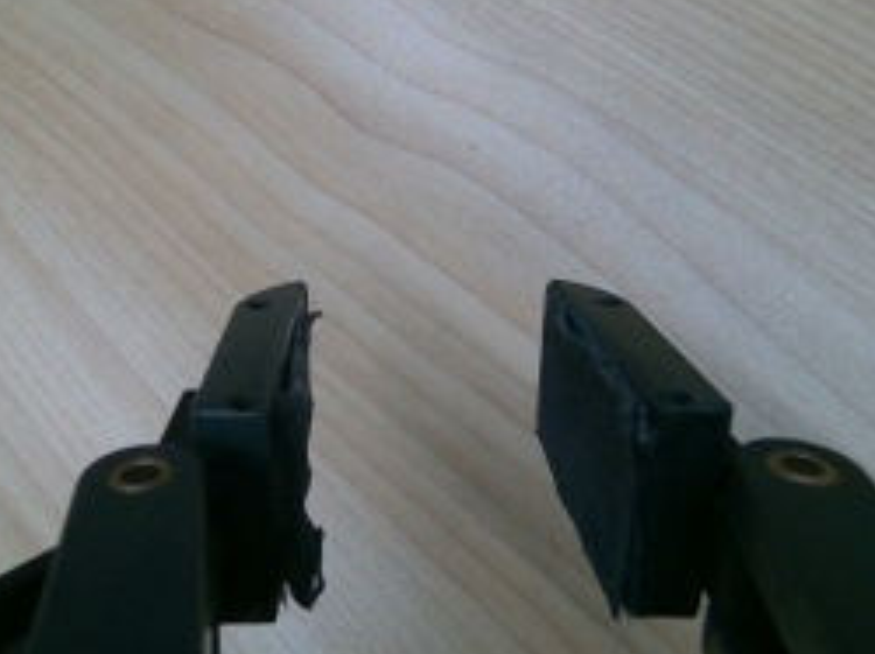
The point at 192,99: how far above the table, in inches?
0.0 in
